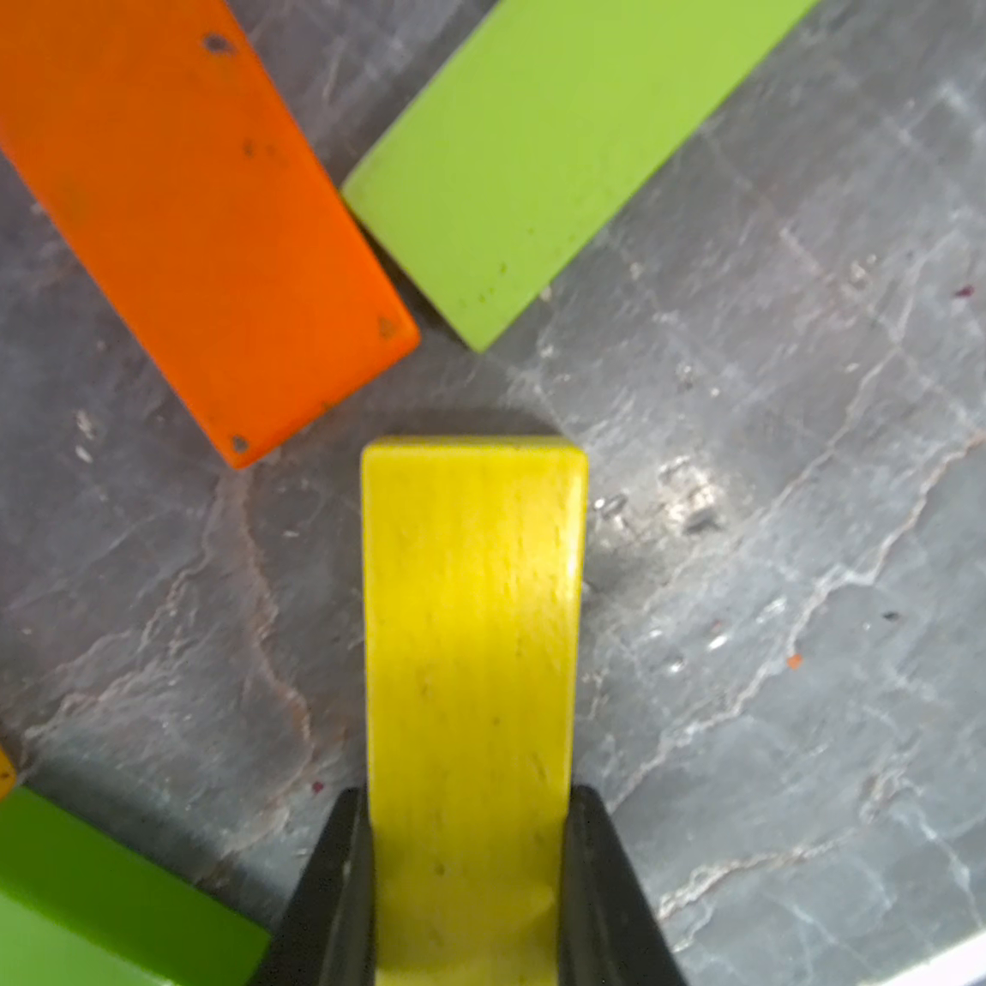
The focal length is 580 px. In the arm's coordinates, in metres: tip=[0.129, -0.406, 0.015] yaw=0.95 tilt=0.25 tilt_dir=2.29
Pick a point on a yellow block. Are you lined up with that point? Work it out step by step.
Yellow block: pixel (471, 606)
Where the gripper would land: (463, 824)
Error right in the image ≈ 0.000 m
Error up in the image ≈ 0.041 m
Image right, in the arm's axes = (cos(yaw), sin(yaw)) = (cos(0.95), sin(0.95)) = (0.582, 0.813)
Image up, in the arm's axes = (-sin(yaw), cos(yaw)) = (-0.813, 0.582)
Move = error right * image right + error up * image up = 0.000 * (0.582, 0.813) + 0.041 * (-0.813, 0.582) = (-0.033, 0.024) m
Goal = tip + move = (0.129, -0.406) + (-0.033, 0.024) = (0.096, -0.382) m
Length of the move = sqrt((-0.033)^2 + 0.024^2) = 0.041 m
Lined up (within 0.02 m)? 0.041 >= 0.02, so no
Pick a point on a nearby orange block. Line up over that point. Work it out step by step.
Nearby orange block: pixel (166, 203)
Where the gripper would land: (463, 824)
Error right in the image ≈ -0.033 m
Error up in the image ≈ 0.086 m
Image right, in the arm's axes = (cos(yaw), sin(yaw)) = (cos(0.95), sin(0.95)) = (0.582, 0.813)
Image up, in the arm's axes = (-sin(yaw), cos(yaw)) = (-0.813, 0.582)
Move = error right * image right + error up * image up = -0.033 * (0.582, 0.813) + 0.086 * (-0.813, 0.582) = (-0.089, 0.023) m
Goal = tip + move = (0.129, -0.406) + (-0.089, 0.023) = (0.040, -0.383) m
Length of the move = sqrt((-0.089)^2 + 0.023^2) = 0.092 m
Lined up already (within 0.02 m)? 0.092 >= 0.02, so no
